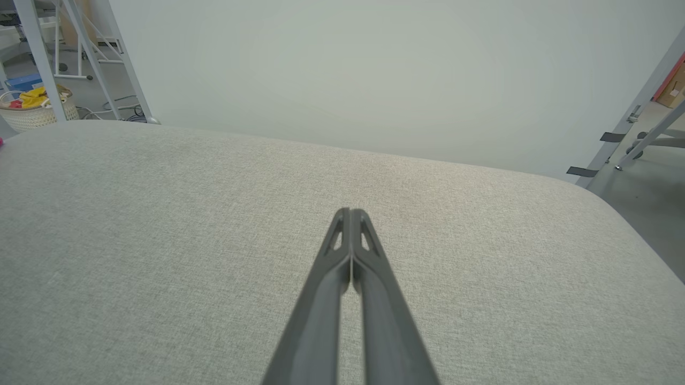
**Question:** Who's closer to the camera, pixel (183, 122) or pixel (441, 353)?
a: pixel (441, 353)
b: pixel (183, 122)
**Answer:** a: pixel (441, 353)

**Question:** Pixel (311, 228) and pixel (302, 30): how much farther off is the second one?
a: 12.5 centimetres
b: 108.4 centimetres
c: 52.8 centimetres
d: 25.7 centimetres
**Answer:** d: 25.7 centimetres

**Question:** Taking depth into account, what's the distance between pixel (115, 217) and pixel (183, 122)?
a: 57.2 centimetres
b: 85.9 centimetres
**Answer:** a: 57.2 centimetres

**Question:** How far does the camera sit from pixel (274, 106)?
a: 66.6 centimetres
b: 128.4 centimetres
c: 247.2 centimetres
**Answer:** a: 66.6 centimetres

